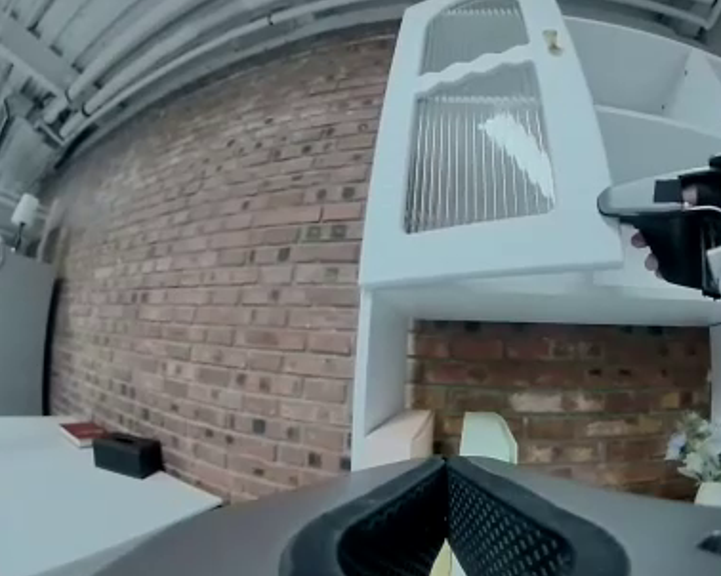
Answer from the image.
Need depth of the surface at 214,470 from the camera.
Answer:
Maybe 77.1 centimeters.
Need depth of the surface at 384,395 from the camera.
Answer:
Maybe 42.4 centimeters.
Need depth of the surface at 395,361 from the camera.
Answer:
Maybe 48.8 centimeters.
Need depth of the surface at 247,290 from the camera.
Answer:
Maybe 85.8 centimeters.
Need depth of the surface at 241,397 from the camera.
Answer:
Maybe 78.5 centimeters.
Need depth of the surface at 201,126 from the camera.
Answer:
Maybe 120.4 centimeters.
